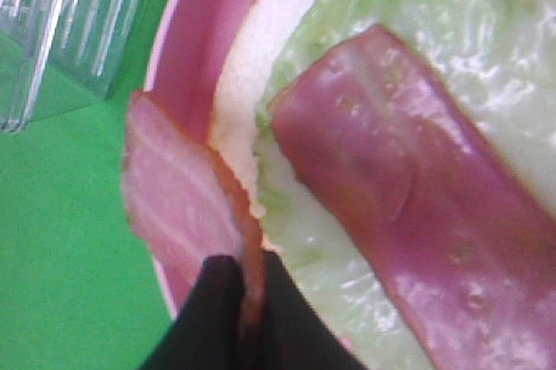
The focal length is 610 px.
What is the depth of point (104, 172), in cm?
25.7
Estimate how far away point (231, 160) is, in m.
0.18
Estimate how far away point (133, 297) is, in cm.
25.7
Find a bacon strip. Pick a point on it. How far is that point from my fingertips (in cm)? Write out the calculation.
Where the fingertips would meet: pixel (230, 297), depth ≈ 12.0 cm
Bacon strip: pixel (482, 276), depth ≈ 14.1 cm
Ahead = object depth - fingertip depth = 14.1 - 12.0 = 2.1 cm
Right of the fingertips ≈ 5.8 cm
Down from the fingertips ≈ 0.0 cm
Straight-line distance = √(ahead² + right² + down²) = √(2.1² + 5.8² + 0.0²) = 6.2 cm
